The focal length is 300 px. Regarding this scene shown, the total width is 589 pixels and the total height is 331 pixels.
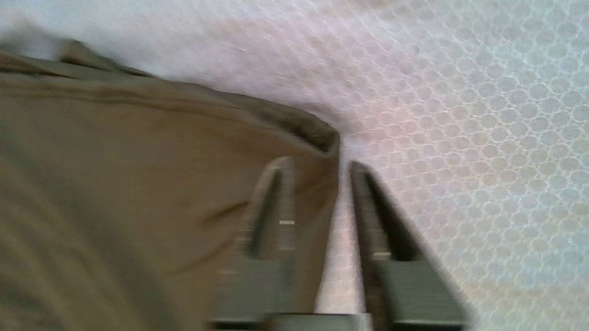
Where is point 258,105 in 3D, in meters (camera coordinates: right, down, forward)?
(-0.021, -0.034, 0.166)

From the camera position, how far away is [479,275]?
0.503 feet

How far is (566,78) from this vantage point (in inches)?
5.23

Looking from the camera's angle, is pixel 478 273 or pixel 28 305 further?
pixel 28 305

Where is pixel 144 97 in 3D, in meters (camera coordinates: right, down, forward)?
(-0.091, -0.042, 0.177)

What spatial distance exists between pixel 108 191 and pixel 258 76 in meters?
0.126

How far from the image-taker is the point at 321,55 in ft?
0.541

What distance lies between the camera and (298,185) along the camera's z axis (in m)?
0.157

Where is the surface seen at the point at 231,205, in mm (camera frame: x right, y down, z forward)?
(-38, 22, 172)

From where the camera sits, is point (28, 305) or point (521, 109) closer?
point (521, 109)

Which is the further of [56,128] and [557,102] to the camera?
[56,128]

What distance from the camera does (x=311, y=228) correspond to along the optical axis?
160mm

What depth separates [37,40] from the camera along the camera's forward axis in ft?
0.718

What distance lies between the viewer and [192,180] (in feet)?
0.588

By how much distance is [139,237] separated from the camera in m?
0.196

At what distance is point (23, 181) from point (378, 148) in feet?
0.826

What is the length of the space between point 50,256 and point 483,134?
302 mm

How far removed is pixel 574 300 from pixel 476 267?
0.044m

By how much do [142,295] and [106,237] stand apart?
48mm

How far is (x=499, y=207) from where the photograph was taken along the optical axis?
0.148 metres

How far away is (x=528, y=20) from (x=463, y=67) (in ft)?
0.103
